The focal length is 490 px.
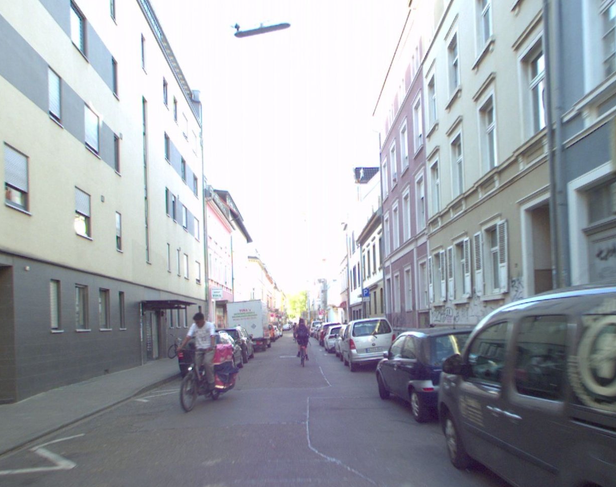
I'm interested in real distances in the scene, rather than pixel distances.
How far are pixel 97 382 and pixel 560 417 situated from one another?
13280 millimetres

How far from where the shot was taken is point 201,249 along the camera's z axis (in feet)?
111

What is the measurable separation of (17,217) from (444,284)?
44.0ft

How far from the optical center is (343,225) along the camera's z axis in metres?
52.4

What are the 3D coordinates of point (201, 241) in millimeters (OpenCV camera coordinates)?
(-7378, -36, 33926)

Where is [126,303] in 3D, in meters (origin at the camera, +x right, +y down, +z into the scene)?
(-6.87, 2.27, 18.15)

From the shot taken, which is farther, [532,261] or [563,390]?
[532,261]

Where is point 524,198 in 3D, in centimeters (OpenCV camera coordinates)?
(494, -94, 1161)

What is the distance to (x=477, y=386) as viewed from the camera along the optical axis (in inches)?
169

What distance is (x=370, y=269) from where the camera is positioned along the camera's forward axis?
119 feet

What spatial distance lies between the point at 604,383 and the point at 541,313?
35.0 inches

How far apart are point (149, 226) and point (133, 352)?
20.1ft

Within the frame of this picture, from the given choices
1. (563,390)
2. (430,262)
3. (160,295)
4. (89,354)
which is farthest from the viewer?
(160,295)

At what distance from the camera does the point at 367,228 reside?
3551 centimetres

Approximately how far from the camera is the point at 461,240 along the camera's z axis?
635 inches

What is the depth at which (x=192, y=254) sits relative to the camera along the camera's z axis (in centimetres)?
3069

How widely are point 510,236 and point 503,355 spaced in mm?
9497

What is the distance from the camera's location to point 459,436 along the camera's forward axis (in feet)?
15.4

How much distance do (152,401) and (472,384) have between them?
815 cm

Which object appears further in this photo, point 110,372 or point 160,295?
point 160,295

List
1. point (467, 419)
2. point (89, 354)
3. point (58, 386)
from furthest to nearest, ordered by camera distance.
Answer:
point (89, 354), point (58, 386), point (467, 419)

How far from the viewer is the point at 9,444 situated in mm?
6612
